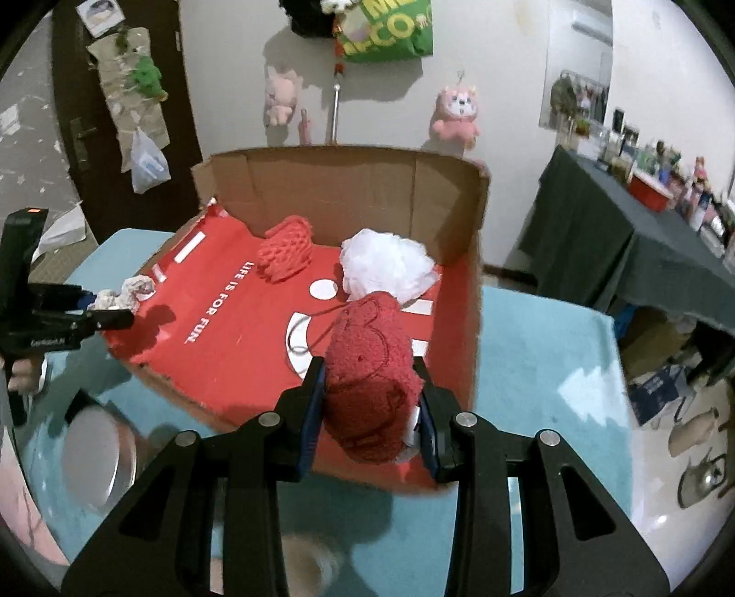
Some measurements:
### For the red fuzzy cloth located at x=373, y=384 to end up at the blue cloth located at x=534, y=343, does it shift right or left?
right

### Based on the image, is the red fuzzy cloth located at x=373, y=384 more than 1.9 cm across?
yes

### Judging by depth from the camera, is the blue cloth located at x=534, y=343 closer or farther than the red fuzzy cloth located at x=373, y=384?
farther

